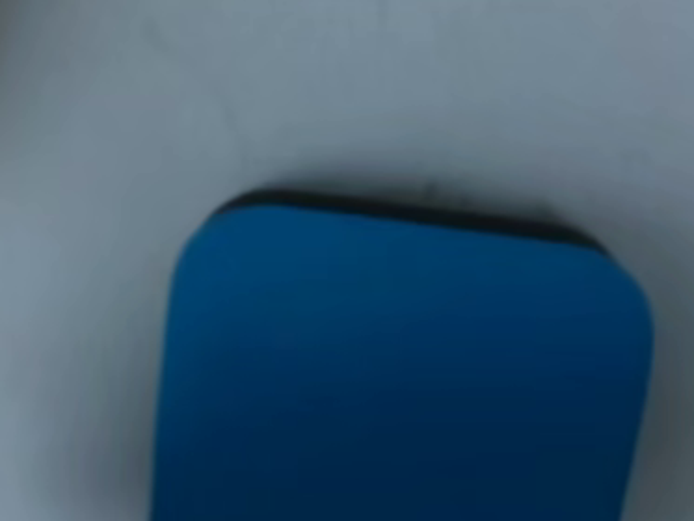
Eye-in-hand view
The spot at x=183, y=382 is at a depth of 5 in.
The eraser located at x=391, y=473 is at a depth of 5 in.
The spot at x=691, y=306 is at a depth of 6 in.
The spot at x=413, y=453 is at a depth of 5 in.
